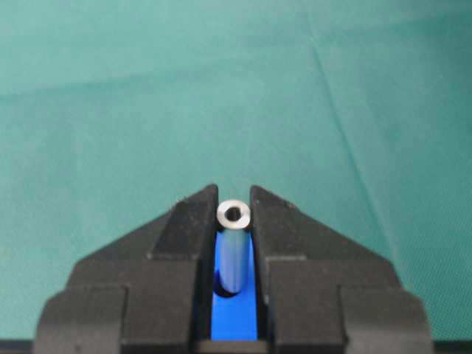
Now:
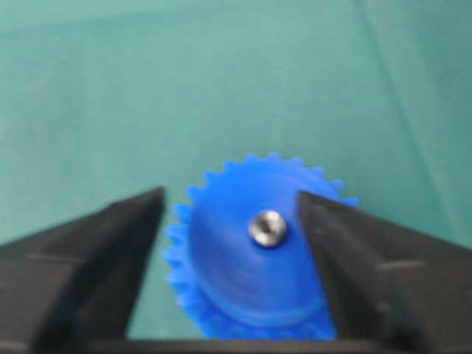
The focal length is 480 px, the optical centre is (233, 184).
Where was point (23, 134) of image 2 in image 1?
[23, 189]
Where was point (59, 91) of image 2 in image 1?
[53, 148]
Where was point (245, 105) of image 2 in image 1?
[218, 153]
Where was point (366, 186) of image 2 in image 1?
hidden
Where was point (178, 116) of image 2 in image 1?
[160, 167]
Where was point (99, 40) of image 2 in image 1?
[88, 101]
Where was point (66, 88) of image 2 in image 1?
[60, 145]
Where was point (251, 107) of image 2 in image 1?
[224, 155]
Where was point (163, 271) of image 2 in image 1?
hidden
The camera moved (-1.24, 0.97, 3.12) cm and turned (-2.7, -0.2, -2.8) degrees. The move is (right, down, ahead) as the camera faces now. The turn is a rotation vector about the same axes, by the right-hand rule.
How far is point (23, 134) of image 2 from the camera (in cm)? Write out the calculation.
In image 1: (23, 189)
Lens distortion: small
With the camera's turn undone = (23, 189) rotated by (2.7, 0.2, 2.8) degrees = (25, 156)
Parallax in y = 156 − 134 = 22 px
Pixels from centre = 156 − 184 = -28 px
Depth = (focal length × move down − pixels from centre × move ahead) ÷ parallax = (480 × 0.97 − (-28) × 3.12) ÷ 22 = (465.6 − (-87.36)) ÷ 22 = 552.96 ÷ 22 = 25.1 cm
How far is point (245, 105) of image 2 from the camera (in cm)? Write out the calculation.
In image 1: (218, 153)
Lens distortion: small
With the camera's turn undone = (218, 153) rotated by (2.7, 0.2, 2.8) degrees = (222, 130)
Parallax in y = 130 − 105 = 25 px
Pixels from centre = 130 − 184 = -54 px
Depth = (focal length × move down − pixels from centre × move ahead) ÷ parallax = (480 × 0.97 − (-54) × 3.12) ÷ 25 = (465.6 − (-168.48)) ÷ 25 = 634.08 ÷ 25 = 25.4 cm
